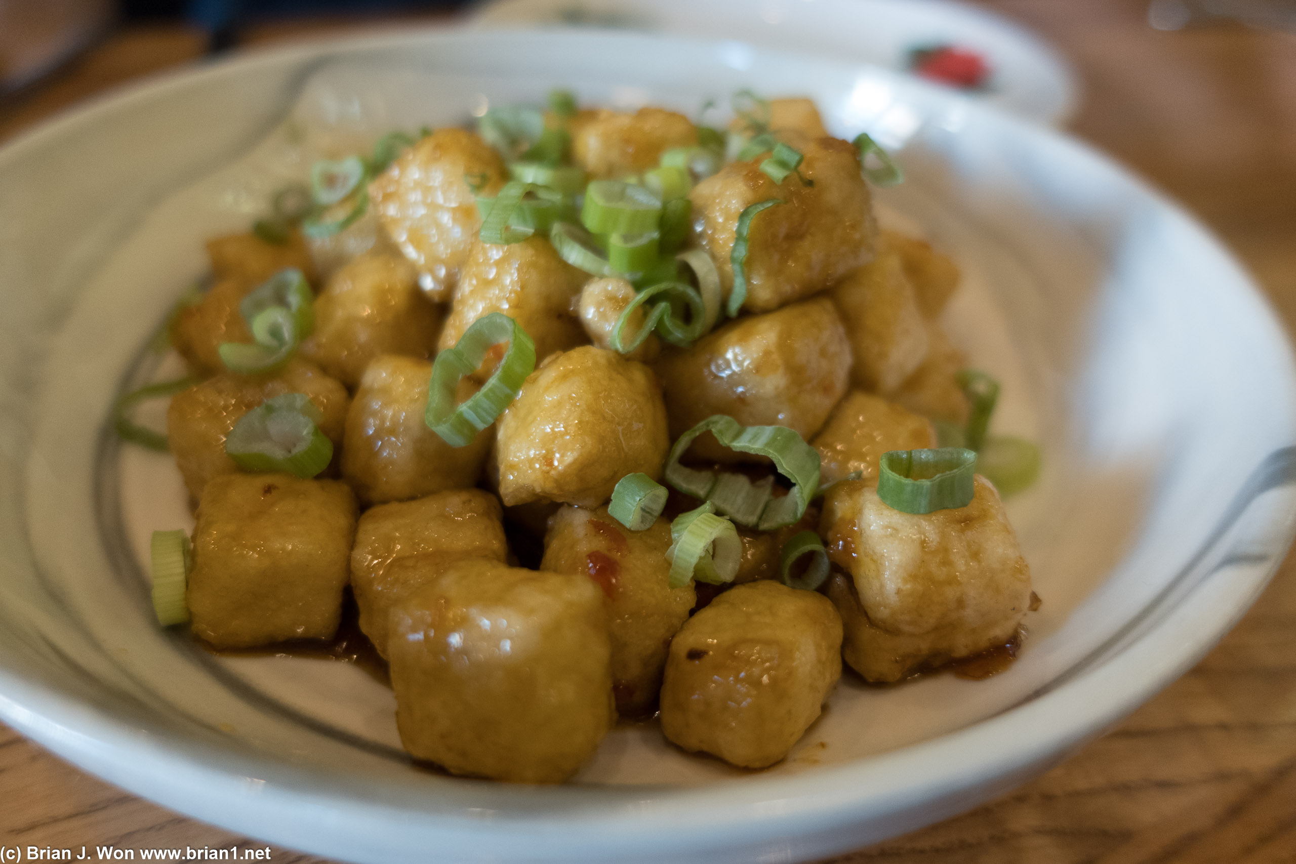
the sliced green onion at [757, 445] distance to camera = 14.1cm
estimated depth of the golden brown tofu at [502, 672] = 11.8cm
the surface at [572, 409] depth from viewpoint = 13.7cm
